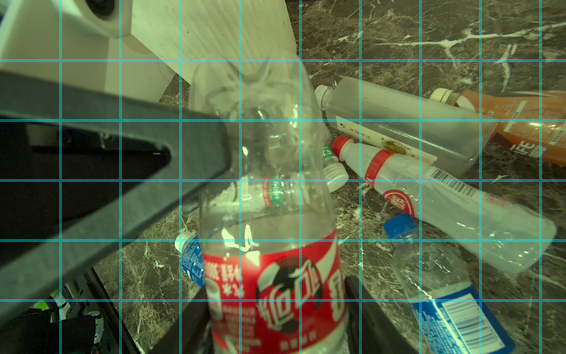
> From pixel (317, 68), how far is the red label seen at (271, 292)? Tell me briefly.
About 38.0 cm apart.
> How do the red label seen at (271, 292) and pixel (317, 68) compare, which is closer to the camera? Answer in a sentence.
The closer one is the red label seen at (271, 292).
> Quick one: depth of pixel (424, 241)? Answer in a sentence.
I'd say 19.2 cm.
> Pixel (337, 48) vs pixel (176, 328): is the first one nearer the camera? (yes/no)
No
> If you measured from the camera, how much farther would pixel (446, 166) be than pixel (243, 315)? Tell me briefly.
About 13.9 cm.
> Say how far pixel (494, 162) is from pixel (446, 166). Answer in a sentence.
I get 7.5 cm.
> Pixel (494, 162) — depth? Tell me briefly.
Looks like 22.3 cm.
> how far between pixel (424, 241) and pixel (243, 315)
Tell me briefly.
About 20.0 cm.
